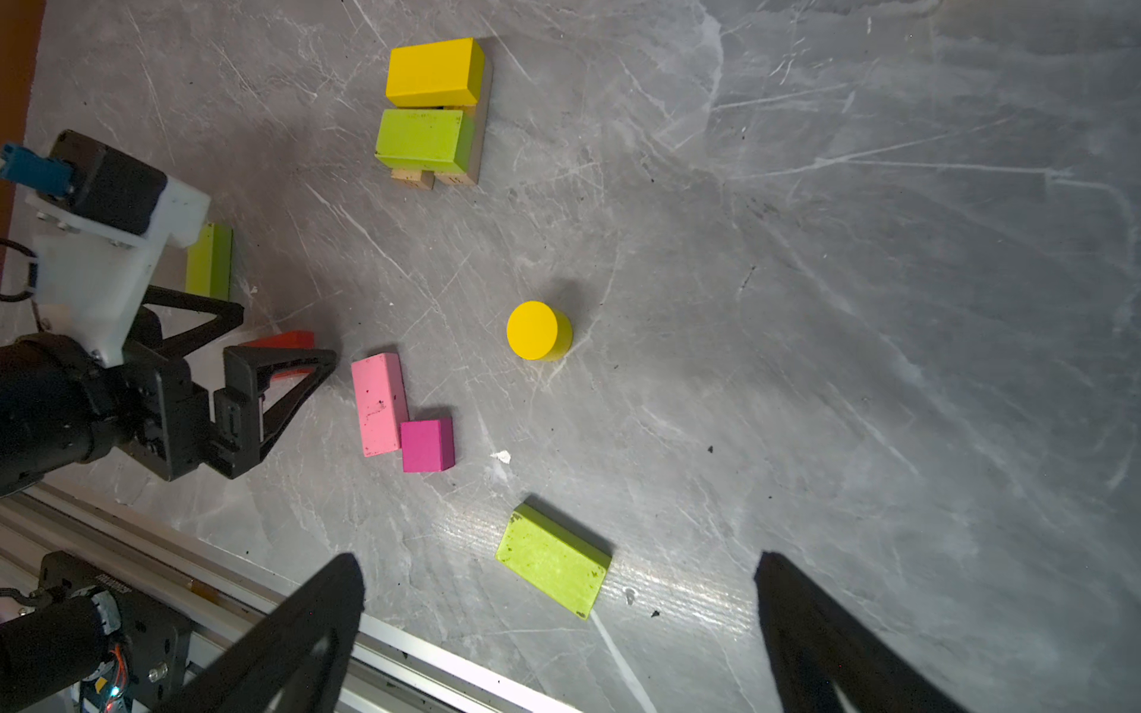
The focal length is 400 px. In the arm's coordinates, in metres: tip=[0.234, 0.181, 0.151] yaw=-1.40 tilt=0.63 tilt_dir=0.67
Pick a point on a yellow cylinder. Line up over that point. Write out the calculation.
Yellow cylinder: pixel (538, 330)
Where the gripper would land: (635, 460)
Error right in the image ≈ -0.045 m
Error up in the image ≈ 0.068 m
Image right, in the arm's axes = (cos(yaw), sin(yaw)) = (cos(-1.40), sin(-1.40)) = (0.170, -0.985)
Image up, in the arm's axes = (-sin(yaw), cos(yaw)) = (0.985, 0.170)
Move = error right × image right + error up × image up = -0.045 × (0.170, -0.985) + 0.068 × (0.985, 0.170) = (0.059, 0.056) m
New position = tip + move = (0.234, 0.181) + (0.059, 0.056) = (0.293, 0.237) m
Length of the move = √(0.059² + 0.056²) = 0.081 m
Lined up already (within 0.02 m)? 0.081 ≥ 0.02, so no
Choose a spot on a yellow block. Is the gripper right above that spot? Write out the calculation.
Yellow block: pixel (435, 72)
Where the gripper would land: (635, 460)
Error right in the image ≈ -0.113 m
Error up in the image ≈ 0.218 m
Image right, in the arm's axes = (cos(yaw), sin(yaw)) = (cos(-1.40), sin(-1.40)) = (0.170, -0.985)
Image up, in the arm's axes = (-sin(yaw), cos(yaw)) = (0.985, 0.170)
Move = error right × image right + error up × image up = -0.113 × (0.170, -0.985) + 0.218 × (0.985, 0.170) = (0.196, 0.148) m
New position = tip + move = (0.234, 0.181) + (0.196, 0.148) = (0.430, 0.329) m
Length of the move = √(0.196² + 0.148²) = 0.246 m
Lined up (within 0.02 m)? 0.246 ≥ 0.02, so no
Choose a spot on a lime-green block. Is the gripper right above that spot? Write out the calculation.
Lime-green block: pixel (425, 140)
Where the gripper would land: (635, 460)
Error right in the image ≈ -0.119 m
Error up in the image ≈ 0.179 m
Image right, in the arm's axes = (cos(yaw), sin(yaw)) = (cos(-1.40), sin(-1.40)) = (0.170, -0.985)
Image up, in the arm's axes = (-sin(yaw), cos(yaw)) = (0.985, 0.170)
Move = error right × image right + error up × image up = -0.119 × (0.170, -0.985) + 0.179 × (0.985, 0.170) = (0.156, 0.148) m
New position = tip + move = (0.234, 0.181) + (0.156, 0.148) = (0.390, 0.329) m
Length of the move = √(0.156² + 0.148²) = 0.215 m
Lined up (within 0.02 m)? 0.215 ≥ 0.02, so no
